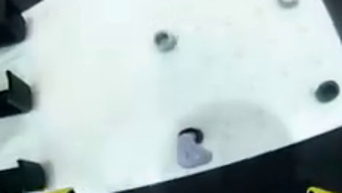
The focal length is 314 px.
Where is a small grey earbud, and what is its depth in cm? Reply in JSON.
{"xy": [191, 149], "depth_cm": 17.4}
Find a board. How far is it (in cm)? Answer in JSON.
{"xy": [224, 67], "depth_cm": 17.9}
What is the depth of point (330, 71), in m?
0.16
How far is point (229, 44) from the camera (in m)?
0.18
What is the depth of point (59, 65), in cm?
21.0
